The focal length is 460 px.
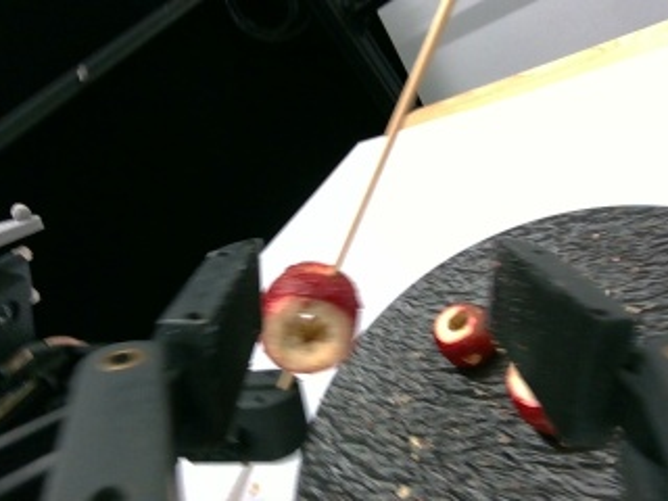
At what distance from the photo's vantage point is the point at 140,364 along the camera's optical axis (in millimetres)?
67

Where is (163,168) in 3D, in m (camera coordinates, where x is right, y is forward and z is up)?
(-0.455, 1.219, 0.221)

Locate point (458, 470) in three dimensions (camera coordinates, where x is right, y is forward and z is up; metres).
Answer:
(0.048, 0.175, -0.086)

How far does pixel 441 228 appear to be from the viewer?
33.4 cm

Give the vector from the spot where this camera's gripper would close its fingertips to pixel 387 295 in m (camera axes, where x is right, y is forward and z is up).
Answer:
(0.027, 0.204, -0.025)

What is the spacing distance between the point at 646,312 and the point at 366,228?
27.3 cm

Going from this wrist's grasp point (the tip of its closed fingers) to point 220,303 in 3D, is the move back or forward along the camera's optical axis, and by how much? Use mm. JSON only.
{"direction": "back", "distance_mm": 35}

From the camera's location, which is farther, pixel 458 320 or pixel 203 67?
pixel 203 67

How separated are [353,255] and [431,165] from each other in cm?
11.9

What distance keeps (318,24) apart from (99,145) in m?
0.75

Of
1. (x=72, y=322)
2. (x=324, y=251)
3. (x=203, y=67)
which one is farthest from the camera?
(x=203, y=67)

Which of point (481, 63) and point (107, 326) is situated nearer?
point (107, 326)

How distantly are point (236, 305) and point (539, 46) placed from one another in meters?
1.51

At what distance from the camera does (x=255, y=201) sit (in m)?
1.37

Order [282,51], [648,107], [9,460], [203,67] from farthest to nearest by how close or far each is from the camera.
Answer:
[282,51] → [203,67] → [648,107] → [9,460]

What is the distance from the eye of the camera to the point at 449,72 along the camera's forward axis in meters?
1.54

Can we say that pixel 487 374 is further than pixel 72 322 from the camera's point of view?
No

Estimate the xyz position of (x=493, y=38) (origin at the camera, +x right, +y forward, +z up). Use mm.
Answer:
(492, 1379, 652)

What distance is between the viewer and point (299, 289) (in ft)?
0.40

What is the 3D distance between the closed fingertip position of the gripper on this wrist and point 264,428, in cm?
6.3

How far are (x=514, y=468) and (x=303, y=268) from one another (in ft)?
0.36

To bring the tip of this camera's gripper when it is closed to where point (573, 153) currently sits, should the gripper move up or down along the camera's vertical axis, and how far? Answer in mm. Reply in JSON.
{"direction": "up", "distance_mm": 71}

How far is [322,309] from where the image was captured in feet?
0.40

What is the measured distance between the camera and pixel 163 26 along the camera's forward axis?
3.785 feet

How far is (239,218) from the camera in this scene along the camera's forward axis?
4.398 feet

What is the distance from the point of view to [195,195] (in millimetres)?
1267
